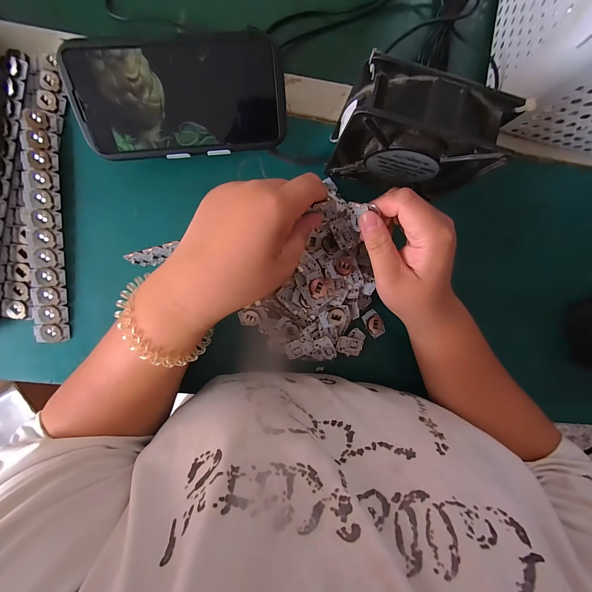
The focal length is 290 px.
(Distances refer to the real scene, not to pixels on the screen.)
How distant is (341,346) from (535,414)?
18.7 centimetres

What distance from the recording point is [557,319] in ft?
1.13

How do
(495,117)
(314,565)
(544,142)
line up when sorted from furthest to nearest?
1. (544,142)
2. (495,117)
3. (314,565)

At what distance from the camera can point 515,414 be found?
25.9 cm

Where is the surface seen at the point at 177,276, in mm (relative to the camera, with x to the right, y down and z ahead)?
(-75, -12, 182)

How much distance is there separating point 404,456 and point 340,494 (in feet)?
0.19

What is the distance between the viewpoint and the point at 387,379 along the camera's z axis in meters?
0.37

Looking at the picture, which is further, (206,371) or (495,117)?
(206,371)

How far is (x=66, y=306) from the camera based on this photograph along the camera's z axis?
285 millimetres

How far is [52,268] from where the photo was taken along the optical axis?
0.908ft

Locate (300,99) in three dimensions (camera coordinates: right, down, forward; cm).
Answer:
(0.5, -20.6, 30.0)

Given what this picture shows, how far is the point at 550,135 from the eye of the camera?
304mm

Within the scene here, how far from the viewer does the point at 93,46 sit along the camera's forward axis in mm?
223

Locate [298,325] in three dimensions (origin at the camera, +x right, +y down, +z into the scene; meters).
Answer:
(0.002, 0.030, 0.296)

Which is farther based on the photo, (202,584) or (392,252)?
(392,252)

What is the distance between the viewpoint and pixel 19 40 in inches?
10.52

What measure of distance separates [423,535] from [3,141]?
0.45 metres

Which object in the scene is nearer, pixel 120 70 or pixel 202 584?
pixel 202 584

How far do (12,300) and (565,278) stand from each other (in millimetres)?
594

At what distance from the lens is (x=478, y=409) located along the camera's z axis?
0.26 meters

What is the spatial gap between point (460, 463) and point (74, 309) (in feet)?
1.18

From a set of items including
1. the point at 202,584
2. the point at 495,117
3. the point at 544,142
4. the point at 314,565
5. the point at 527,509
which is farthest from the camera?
the point at 544,142

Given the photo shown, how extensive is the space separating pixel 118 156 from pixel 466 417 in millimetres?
396
